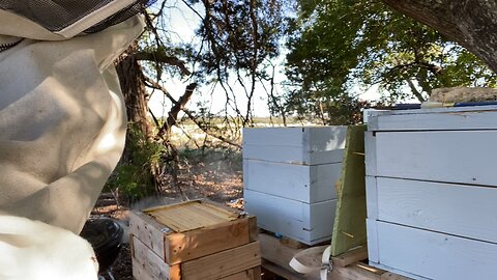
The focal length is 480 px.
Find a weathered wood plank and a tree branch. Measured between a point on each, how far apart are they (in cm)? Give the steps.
Weathered wood plank: at (351, 195), depth ≈ 199.9 cm
Tree branch: at (164, 60), depth ≈ 416.6 cm
Offset across the image ≈ 148.7 cm
Depth offset = 416.6 − 199.9 = 216.7 cm
Total distance = √(offset across the image² + depth offset²) = √(148.7² + 216.7²) = 262.8 cm
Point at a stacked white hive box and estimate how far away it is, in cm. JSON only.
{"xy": [293, 178], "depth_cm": 216.8}
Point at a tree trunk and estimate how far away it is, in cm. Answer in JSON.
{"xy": [135, 91], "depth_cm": 403.4}
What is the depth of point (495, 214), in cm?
157.5
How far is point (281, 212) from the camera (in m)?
2.268
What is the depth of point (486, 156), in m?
1.583
